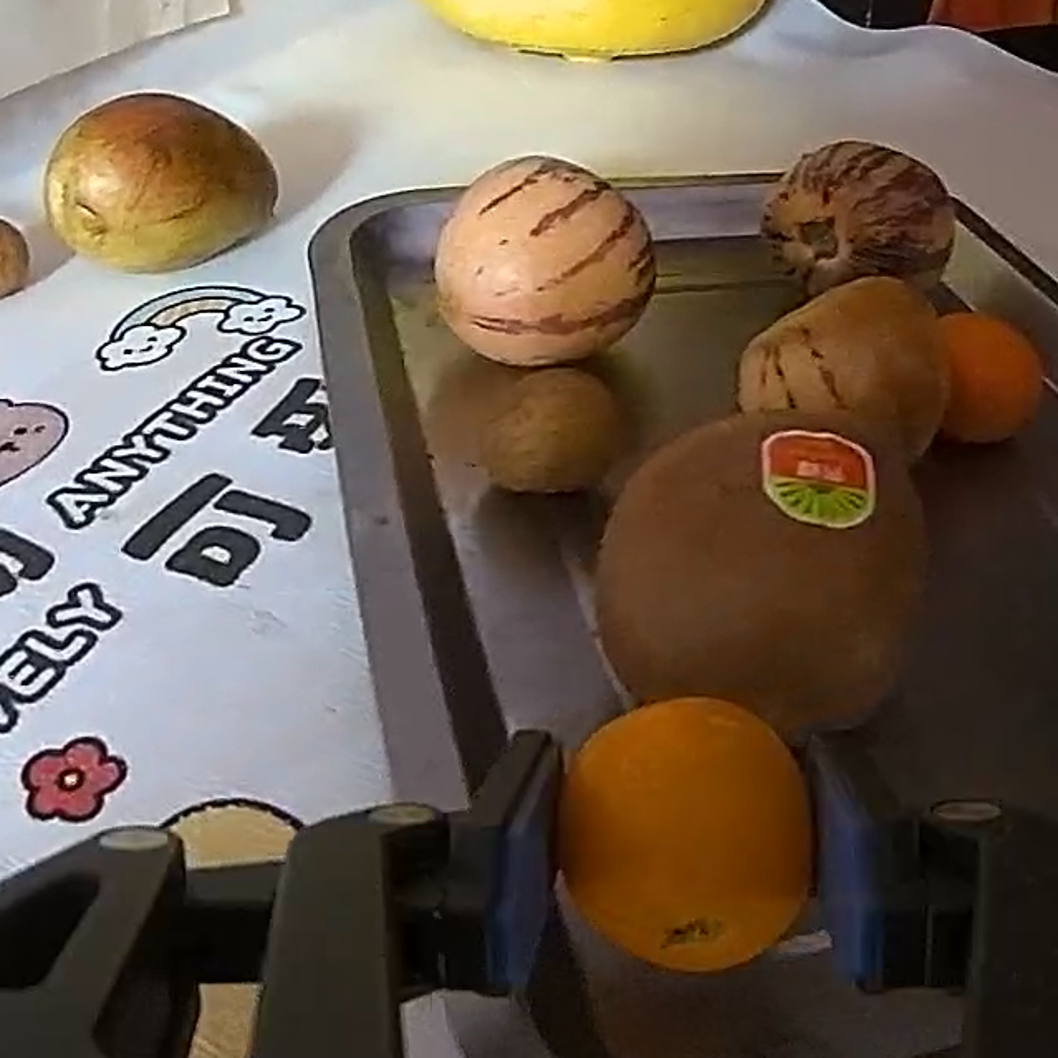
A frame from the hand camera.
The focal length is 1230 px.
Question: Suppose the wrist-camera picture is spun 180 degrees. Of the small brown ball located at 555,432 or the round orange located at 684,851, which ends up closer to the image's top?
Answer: the round orange

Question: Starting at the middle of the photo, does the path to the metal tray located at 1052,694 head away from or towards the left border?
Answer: away from

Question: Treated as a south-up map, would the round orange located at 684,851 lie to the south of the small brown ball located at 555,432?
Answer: no

